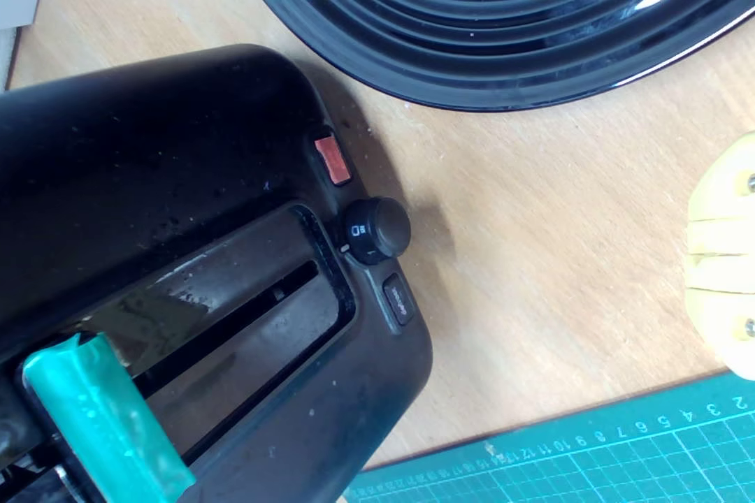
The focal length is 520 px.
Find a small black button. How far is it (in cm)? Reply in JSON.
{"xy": [399, 297], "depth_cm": 31.0}
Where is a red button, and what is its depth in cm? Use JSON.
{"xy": [327, 145], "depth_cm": 28.6}
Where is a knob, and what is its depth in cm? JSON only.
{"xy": [377, 221], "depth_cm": 27.7}
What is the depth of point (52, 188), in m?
0.180
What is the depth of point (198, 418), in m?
0.203
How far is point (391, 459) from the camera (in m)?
0.466
